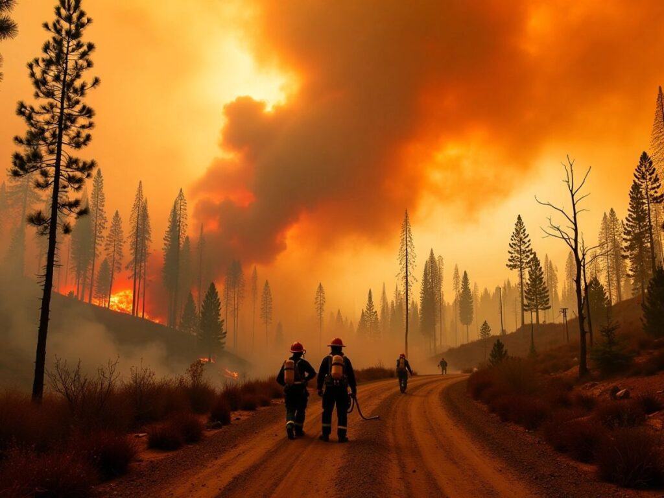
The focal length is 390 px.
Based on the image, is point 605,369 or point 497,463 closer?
point 497,463

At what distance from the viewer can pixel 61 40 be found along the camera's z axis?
19547 mm

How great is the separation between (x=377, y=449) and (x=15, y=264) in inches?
3430

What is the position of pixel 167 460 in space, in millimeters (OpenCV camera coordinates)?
(-3440, 4431, 8188)

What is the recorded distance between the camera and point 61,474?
5836 millimetres

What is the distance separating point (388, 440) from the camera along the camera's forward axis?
31.5 feet

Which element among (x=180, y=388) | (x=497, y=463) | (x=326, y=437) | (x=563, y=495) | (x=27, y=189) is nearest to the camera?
(x=563, y=495)

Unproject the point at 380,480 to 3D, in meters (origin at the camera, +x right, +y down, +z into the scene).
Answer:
(0.79, 3.80, 6.42)

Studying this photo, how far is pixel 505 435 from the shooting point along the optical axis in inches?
429

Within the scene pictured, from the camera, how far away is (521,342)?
74.8 metres

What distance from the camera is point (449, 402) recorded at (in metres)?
17.4

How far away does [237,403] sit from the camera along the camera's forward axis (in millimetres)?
15344

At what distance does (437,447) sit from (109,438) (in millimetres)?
7027

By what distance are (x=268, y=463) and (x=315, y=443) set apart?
1940 mm

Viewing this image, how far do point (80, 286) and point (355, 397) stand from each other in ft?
280

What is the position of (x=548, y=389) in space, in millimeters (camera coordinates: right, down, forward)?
(9894, 6404, 17844)

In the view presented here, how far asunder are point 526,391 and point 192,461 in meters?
14.9

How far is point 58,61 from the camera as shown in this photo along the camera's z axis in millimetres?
19438

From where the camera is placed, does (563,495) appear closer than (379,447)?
Yes

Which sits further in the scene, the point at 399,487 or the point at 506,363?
the point at 506,363

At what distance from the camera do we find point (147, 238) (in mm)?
73875

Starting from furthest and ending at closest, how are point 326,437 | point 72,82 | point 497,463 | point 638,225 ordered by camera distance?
point 638,225
point 72,82
point 326,437
point 497,463

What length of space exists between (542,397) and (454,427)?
21.6ft
